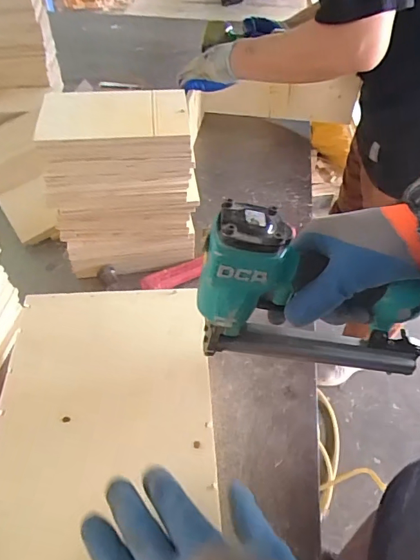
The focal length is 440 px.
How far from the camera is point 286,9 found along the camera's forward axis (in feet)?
5.500

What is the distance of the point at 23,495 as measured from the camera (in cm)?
36.9

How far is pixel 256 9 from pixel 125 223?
147.1 cm

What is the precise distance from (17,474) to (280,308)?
0.889ft

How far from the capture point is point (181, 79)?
0.878 m

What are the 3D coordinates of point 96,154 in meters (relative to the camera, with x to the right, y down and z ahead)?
(-0.139, -0.154, 0.539)

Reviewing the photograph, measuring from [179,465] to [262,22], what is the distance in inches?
39.59

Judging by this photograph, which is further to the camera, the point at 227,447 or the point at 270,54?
the point at 270,54

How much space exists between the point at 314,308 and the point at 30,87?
96.8 centimetres

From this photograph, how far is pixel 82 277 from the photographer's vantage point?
68.8cm

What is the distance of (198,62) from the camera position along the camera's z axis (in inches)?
34.04

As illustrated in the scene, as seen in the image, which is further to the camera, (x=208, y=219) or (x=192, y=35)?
(x=192, y=35)

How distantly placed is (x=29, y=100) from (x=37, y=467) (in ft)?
3.038

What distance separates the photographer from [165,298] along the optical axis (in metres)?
0.504

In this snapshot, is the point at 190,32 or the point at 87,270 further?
the point at 190,32

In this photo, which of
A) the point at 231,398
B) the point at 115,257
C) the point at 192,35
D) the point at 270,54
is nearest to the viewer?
the point at 231,398

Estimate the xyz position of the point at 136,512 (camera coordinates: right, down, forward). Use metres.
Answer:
(-0.053, 0.167, 0.314)

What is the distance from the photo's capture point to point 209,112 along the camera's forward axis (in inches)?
40.91

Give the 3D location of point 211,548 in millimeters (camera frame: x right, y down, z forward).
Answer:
(1, 173, 282)

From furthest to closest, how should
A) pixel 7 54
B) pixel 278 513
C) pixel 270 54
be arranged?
pixel 7 54, pixel 270 54, pixel 278 513

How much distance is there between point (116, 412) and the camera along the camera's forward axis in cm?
42.0

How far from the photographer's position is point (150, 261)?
0.689 m

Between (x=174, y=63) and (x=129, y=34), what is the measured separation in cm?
21.9
